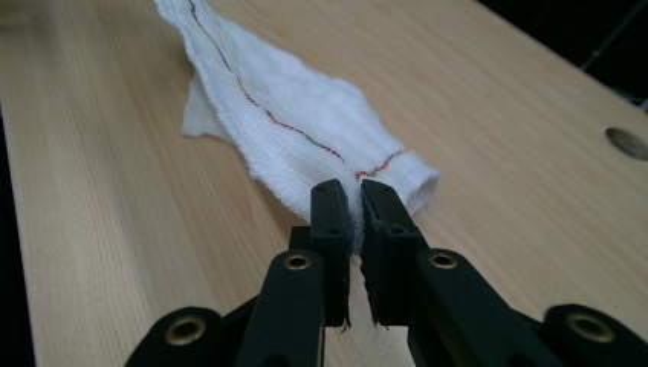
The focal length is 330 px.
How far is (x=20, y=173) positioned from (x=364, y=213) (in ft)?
0.785

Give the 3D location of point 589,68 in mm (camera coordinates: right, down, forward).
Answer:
(1487, -644, 1844)

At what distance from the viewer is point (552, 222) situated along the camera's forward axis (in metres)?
0.266

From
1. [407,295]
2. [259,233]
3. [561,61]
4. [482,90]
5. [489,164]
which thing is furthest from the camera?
[561,61]

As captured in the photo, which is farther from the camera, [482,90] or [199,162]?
[482,90]

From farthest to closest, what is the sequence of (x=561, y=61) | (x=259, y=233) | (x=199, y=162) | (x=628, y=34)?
(x=628, y=34) → (x=561, y=61) → (x=199, y=162) → (x=259, y=233)

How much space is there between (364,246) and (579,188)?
30.1 cm

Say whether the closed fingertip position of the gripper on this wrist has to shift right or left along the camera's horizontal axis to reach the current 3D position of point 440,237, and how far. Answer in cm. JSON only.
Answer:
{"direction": "right", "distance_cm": 7.6}

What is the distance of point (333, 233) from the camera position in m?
0.078

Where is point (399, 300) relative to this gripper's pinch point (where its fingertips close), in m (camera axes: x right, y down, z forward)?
(0.009, 0.021, -0.034)

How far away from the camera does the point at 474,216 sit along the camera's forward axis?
257mm

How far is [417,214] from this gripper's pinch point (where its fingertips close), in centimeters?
15.0

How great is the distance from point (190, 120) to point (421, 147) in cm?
19.6

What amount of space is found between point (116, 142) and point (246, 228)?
11.9 cm

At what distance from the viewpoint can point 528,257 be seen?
242mm

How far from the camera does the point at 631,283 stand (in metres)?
0.244

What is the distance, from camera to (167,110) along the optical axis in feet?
0.882

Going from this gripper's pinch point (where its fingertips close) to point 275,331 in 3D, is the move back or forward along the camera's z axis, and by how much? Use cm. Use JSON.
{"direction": "back", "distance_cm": 6.0}

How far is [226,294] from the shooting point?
0.190 metres

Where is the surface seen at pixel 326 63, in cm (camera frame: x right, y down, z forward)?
(0.3, -12.6, 34.8)

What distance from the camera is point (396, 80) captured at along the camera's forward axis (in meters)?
0.351

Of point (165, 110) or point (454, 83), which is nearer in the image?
point (165, 110)

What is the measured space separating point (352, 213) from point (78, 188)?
0.201m

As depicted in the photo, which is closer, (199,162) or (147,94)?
(199,162)

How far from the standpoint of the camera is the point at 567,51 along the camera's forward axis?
187.8 cm

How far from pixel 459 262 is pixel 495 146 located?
284 mm

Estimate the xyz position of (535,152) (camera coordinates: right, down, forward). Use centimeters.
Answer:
(20.4, -3.0, 31.8)
